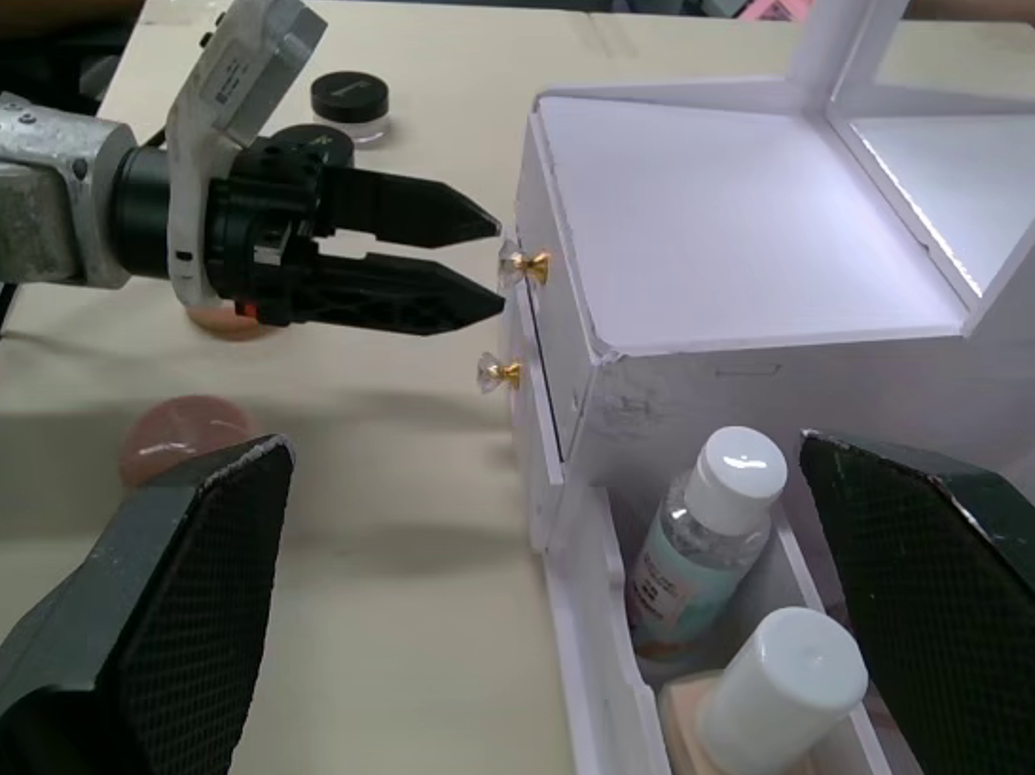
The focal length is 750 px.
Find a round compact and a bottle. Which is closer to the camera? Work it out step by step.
Round compact: pixel (349, 97), depth ≈ 48.6 cm
Bottle: pixel (711, 527), depth ≈ 19.7 cm
Comparison: 19.7 < 48.6
Closer to the camera: bottle
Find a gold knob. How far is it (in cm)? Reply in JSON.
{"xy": [491, 372], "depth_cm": 31.6}
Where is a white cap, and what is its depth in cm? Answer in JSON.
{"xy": [791, 684], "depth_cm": 15.4}
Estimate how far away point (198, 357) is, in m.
0.345
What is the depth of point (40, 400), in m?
0.320
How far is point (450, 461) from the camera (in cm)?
31.3
